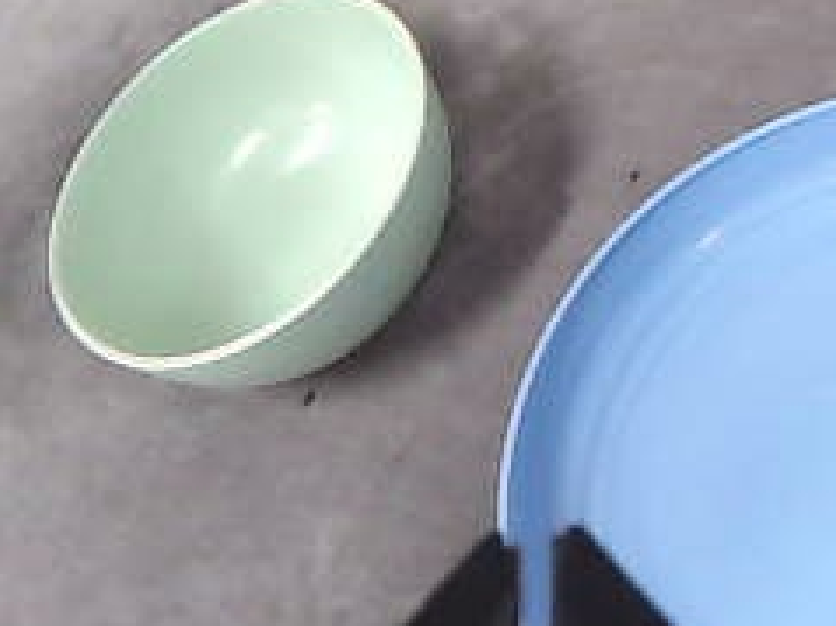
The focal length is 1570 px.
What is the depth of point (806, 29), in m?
0.472
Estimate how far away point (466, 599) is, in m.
0.109
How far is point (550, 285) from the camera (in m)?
0.465
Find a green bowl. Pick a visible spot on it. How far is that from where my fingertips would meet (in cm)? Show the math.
Where the fingertips would meet: at (540, 584), depth ≈ 12.3 cm
Green bowl: at (246, 218), depth ≈ 54.1 cm
Ahead = object depth − fingertip depth = 54.1 − 12.3 = 41.8 cm
Right of the fingertips ≈ -9.8 cm
Down from the fingertips ≈ -2.5 cm
Distance = √(ahead² + right² + down²) = √(41.8² + (-9.8)² + (-2.5)²) = 43.0 cm
